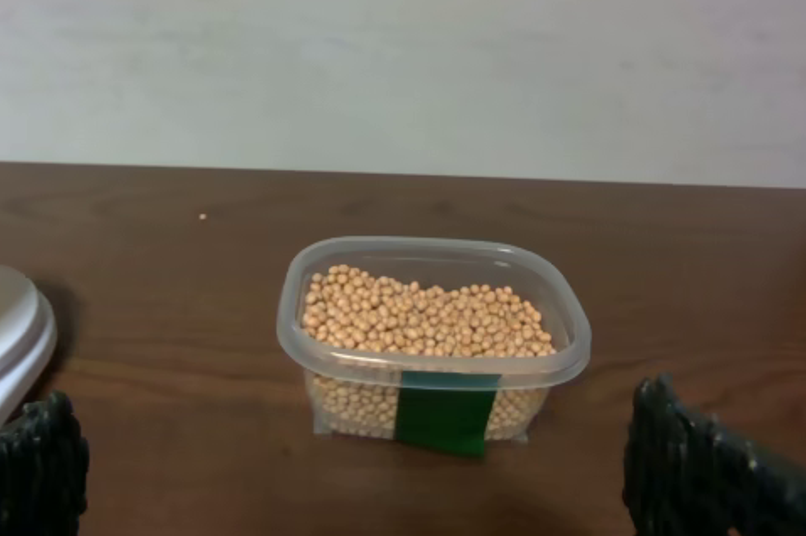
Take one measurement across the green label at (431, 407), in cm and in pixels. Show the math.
True size ≈ 4.5 cm
Edge pixels: (399, 403), (487, 416)
Size in pixels = √((487 - 399)² + (416 - 403)²) = 89 px
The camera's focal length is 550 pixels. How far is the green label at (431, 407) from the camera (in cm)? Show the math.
Depth = focal length · true size / size in pixels = 550 · 4.5 / 89 = 27.8 cm
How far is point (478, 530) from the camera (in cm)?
25.6
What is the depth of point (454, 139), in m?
0.606
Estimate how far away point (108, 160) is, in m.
0.616
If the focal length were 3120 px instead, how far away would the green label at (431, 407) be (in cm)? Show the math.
Depth = focal length · true size / size in pixels = 3120 · 4.5 / 89 = 157.8 cm
